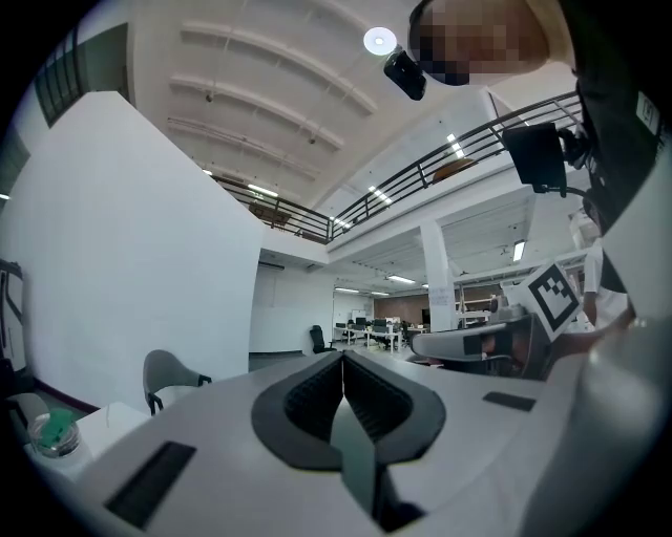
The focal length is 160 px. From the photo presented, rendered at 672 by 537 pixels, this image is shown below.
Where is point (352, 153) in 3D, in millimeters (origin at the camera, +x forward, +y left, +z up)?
(3978, -422, 3451)

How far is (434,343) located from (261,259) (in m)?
4.356

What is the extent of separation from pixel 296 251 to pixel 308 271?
148.4 centimetres

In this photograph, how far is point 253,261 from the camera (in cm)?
139.8

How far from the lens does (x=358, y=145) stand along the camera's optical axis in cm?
378.3

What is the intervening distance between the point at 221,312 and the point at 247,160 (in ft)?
20.278

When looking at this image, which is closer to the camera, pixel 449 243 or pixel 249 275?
pixel 249 275

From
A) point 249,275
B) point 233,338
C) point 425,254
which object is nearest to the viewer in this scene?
point 233,338

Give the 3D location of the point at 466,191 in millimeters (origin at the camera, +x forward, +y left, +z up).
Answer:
(1451, -1532, 956)

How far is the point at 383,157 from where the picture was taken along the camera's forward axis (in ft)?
14.663

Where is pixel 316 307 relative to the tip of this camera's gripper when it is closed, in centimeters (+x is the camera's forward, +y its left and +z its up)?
(470.7, 66.9, -108.3)

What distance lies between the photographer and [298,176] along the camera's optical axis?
18.621ft

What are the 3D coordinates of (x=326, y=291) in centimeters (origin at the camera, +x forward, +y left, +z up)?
(514.1, 38.7, -64.7)

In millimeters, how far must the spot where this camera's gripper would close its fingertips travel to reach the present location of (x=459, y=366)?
133

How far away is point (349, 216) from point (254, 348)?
13.324 ft

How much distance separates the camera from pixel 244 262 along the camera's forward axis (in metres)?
1.334

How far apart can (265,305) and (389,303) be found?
525.3cm

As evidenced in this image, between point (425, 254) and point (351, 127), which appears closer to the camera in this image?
point (425, 254)

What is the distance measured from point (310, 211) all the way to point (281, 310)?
2783mm

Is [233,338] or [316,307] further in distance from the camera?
[316,307]

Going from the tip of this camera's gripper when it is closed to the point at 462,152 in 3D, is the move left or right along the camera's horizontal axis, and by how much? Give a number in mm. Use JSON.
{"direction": "right", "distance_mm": 1972}

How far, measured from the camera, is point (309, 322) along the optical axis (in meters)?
4.577

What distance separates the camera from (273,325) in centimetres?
394.2

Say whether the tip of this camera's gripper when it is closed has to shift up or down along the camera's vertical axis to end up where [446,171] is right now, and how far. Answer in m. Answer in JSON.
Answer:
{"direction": "up", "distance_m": 1.566}

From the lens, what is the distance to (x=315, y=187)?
5.584 metres

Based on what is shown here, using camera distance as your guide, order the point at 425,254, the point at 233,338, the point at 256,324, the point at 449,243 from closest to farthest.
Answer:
the point at 233,338 < the point at 425,254 < the point at 449,243 < the point at 256,324

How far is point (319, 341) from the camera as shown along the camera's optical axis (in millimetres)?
4403
